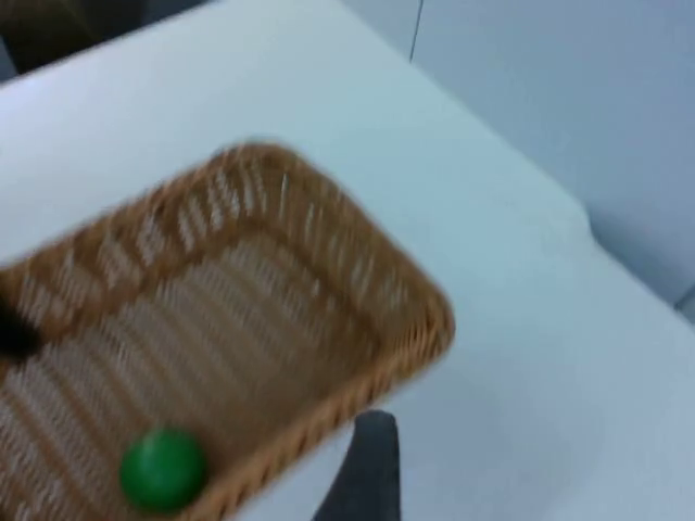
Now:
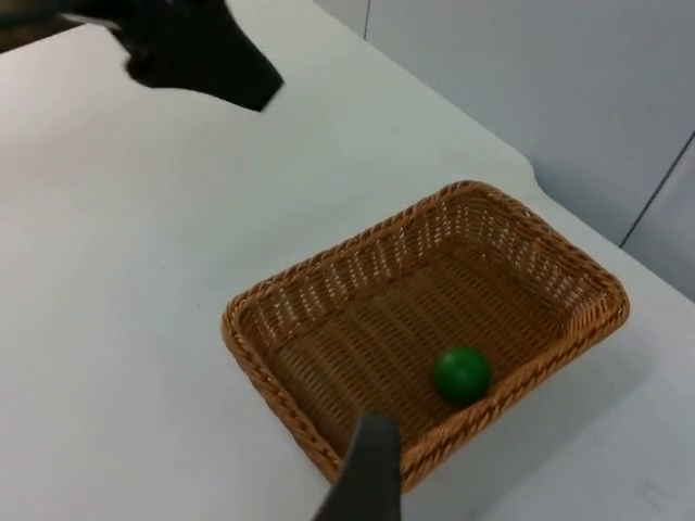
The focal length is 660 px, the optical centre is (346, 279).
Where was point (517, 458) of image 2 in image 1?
out of view
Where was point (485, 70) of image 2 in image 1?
[542, 109]
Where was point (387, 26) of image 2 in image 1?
[435, 47]
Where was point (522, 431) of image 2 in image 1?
out of view
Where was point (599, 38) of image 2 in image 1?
[676, 97]
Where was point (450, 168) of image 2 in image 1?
[496, 217]
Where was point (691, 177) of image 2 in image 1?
out of view
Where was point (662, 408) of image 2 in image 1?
out of view
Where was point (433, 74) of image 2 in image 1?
[484, 104]
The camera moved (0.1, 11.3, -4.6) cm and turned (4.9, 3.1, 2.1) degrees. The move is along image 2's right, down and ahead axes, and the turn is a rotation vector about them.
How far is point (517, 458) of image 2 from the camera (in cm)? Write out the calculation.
Match in image 1: out of view, so can't triangulate
Depth ~ 52.9 cm
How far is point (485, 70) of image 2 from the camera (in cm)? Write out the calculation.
Match in image 1: (542, 109)
Lens distortion: small
Corrected for the turn = (542, 109) rotated by (-4.9, -3.1, -2.1) degrees = (495, 164)
Disparity in y = 164 - 70 = 94 px
Pixels from centre = 164 - 279 = -115 px
Depth = (focal length * move down - pixels from centre * move ahead) / disparity = (660 * 11.3 - (-115) * (-4.6)) / 94 = (7458 - 529) / 94 = 6929 / 94 = 73.7 cm
